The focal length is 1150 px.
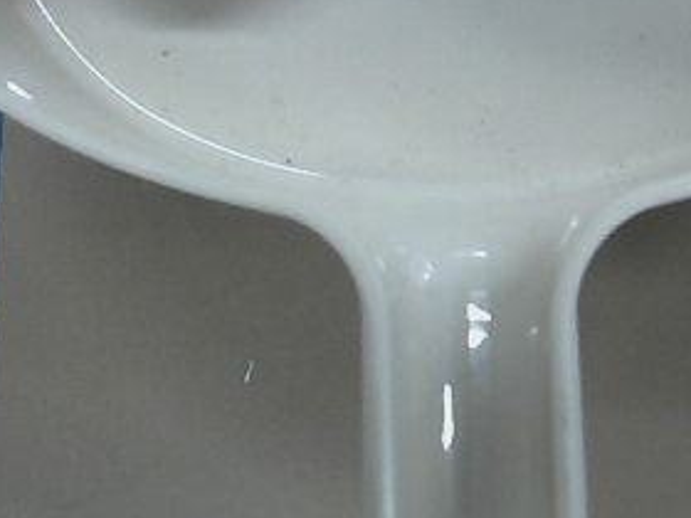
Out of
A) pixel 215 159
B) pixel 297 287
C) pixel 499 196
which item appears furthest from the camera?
pixel 297 287

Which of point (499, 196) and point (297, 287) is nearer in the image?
point (499, 196)

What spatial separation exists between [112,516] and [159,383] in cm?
3.1

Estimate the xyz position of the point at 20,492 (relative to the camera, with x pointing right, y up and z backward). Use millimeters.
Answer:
(-71, -51, -253)

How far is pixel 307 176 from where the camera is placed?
0.22 meters

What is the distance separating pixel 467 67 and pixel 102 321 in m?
0.10

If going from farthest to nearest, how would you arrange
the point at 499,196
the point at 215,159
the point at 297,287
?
the point at 297,287
the point at 215,159
the point at 499,196

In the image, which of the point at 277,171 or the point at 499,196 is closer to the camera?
the point at 499,196

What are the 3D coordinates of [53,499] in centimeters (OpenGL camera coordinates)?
(-6.4, -5.3, -25.3)

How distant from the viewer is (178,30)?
230 millimetres

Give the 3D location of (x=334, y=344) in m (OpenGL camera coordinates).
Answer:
(-0.002, -0.018, -0.245)

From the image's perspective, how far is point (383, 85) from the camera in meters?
0.23

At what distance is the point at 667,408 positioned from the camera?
23.7 cm

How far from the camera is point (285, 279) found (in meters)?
0.25

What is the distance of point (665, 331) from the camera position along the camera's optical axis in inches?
9.31

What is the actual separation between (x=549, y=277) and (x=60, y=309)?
0.421 feet

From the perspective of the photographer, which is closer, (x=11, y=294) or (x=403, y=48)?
(x=403, y=48)

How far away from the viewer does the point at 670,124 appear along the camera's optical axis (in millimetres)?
219

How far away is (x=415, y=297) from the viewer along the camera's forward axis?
0.529 feet

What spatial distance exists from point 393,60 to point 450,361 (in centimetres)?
8.7

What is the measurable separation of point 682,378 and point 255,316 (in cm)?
9.1

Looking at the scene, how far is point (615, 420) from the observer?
0.24m

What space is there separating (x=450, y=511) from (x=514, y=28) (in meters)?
0.11
